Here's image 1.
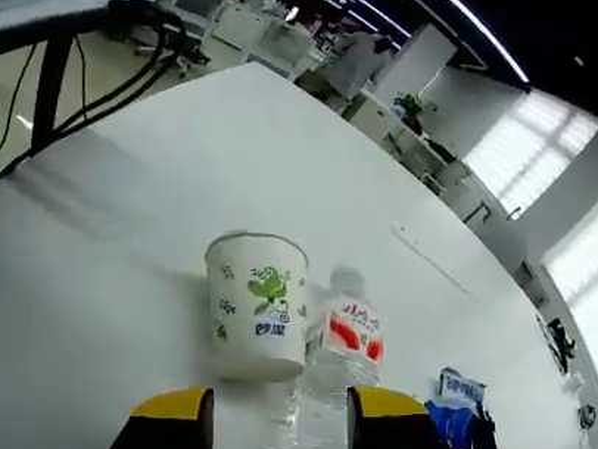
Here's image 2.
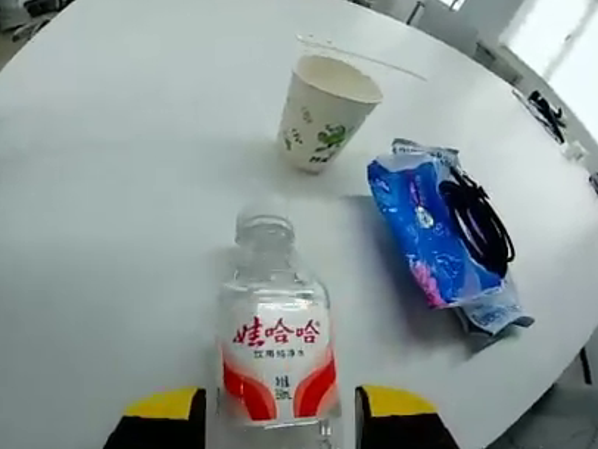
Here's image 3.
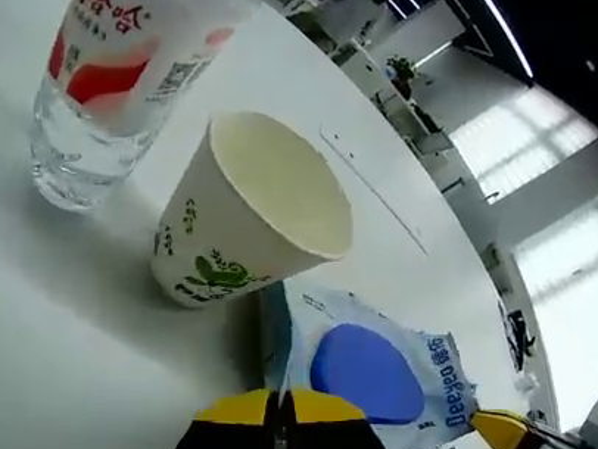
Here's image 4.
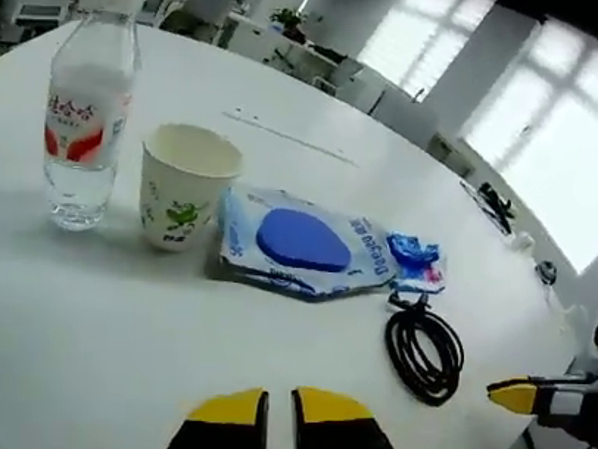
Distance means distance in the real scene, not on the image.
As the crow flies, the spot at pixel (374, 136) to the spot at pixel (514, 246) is 928 millimeters.
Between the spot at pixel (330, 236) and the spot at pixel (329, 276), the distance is 60 millimeters.
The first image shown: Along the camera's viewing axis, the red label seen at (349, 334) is 196 millimeters out.
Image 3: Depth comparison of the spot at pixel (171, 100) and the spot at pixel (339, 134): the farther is the spot at pixel (339, 134).
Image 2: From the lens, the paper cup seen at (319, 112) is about 206 millimeters away.
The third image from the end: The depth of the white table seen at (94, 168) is 196 millimeters.
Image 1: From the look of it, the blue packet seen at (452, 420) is 232 millimeters from the camera.
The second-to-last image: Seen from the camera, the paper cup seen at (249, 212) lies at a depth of 90 millimeters.
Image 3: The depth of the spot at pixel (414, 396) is 189 millimeters.
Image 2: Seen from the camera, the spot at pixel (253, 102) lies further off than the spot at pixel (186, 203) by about 95 millimeters.
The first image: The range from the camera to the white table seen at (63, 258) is 164 millimeters.
